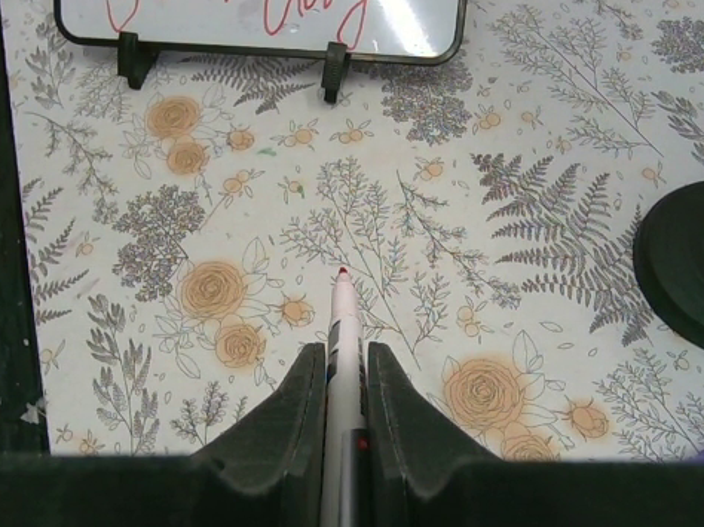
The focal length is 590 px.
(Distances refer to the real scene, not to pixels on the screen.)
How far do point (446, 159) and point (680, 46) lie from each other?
8.05 inches

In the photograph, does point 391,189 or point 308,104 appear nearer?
point 391,189

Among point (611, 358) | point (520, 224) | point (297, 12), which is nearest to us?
point (611, 358)

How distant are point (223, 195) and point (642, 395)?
0.918 ft

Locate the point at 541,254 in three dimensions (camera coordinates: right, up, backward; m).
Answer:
(0.115, 0.005, -0.355)

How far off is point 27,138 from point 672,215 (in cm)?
43.7

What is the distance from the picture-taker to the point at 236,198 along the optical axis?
0.387 m

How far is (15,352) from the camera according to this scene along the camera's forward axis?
0.346 meters

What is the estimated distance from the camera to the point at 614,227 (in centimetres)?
36.1

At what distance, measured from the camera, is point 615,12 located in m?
0.450

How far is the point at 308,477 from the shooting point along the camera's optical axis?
7.9 centimetres

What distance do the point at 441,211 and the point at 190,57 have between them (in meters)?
0.234

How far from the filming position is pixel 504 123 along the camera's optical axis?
404 millimetres

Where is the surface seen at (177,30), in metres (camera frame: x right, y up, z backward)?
(-0.125, 0.167, -0.423)

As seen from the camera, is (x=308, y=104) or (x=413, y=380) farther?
(x=308, y=104)

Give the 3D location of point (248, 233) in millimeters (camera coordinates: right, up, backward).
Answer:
(-66, 19, -374)

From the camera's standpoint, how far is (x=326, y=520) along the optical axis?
9.8 centimetres

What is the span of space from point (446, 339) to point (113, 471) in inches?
12.14

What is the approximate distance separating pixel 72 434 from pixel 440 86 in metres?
0.329

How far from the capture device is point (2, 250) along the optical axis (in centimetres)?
38.2

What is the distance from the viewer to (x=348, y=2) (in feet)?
1.321

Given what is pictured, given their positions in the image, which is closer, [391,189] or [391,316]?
[391,316]

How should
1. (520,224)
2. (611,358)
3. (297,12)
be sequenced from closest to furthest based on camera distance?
(611,358), (520,224), (297,12)
